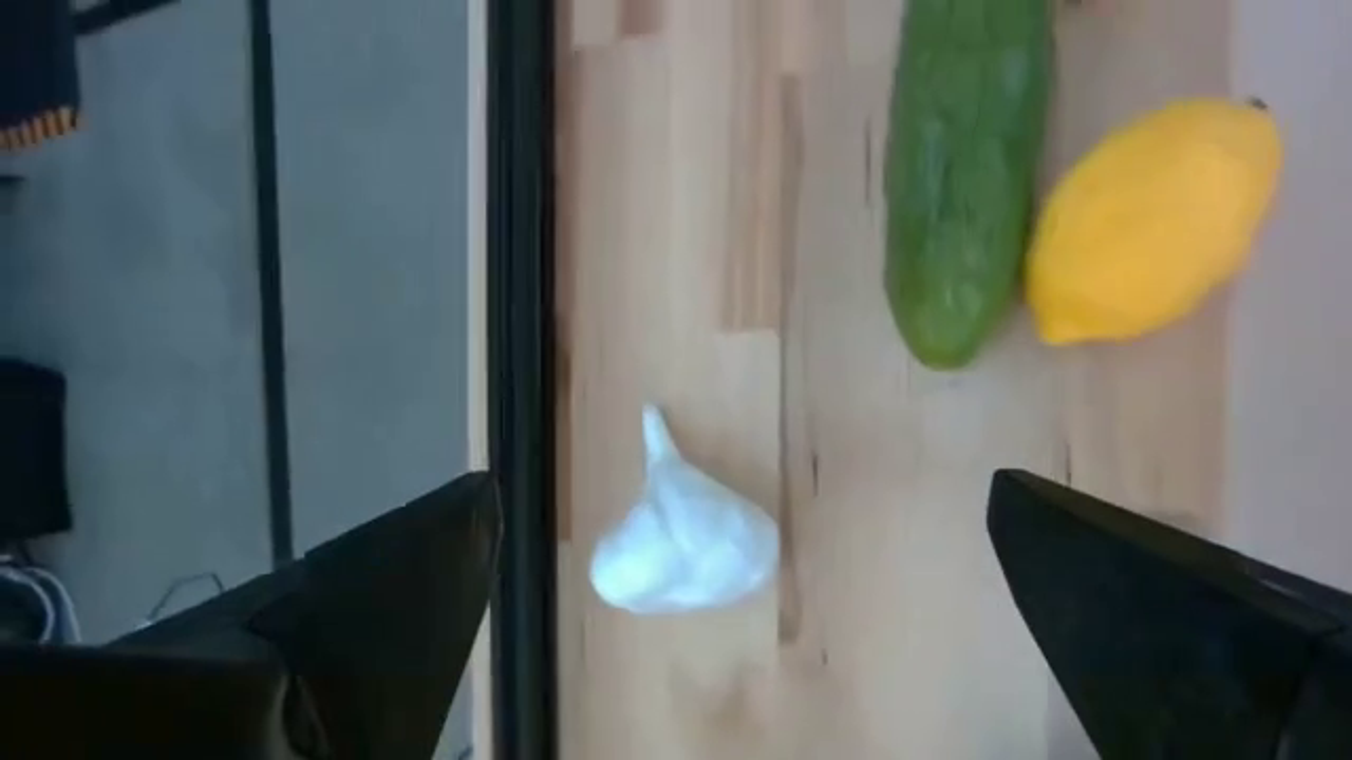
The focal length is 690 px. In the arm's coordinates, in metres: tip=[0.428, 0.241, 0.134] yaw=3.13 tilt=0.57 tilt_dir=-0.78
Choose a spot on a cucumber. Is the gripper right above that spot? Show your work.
Cucumber: at (974, 60)
Where the gripper would land: (881, 456)
Offset right in the picture ≈ 0.034 m
Offset up in the picture ≈ 0.109 m
Picture right, in the arm's axes = (cos(yaw), sin(yaw)) = (cos(3.13), sin(3.13)) = (-1.000, 0.012)
Picture up, in the arm's axes = (-sin(yaw), cos(yaw)) = (-0.012, -1.000)
Move = offset right * picture right + offset up * picture up = 0.034 * (-1.000, 0.012) + 0.109 * (-0.012, -1.000) = (-0.035, -0.109) m
Goal = tip + move = (0.428, 0.241) + (-0.035, -0.109) = (0.393, 0.132) m
Distance to move = sqrt((-0.035)^2 + (-0.109)^2) = 0.114 m
Lined up (within 0.02 m)? 0.114 >= 0.02, so no
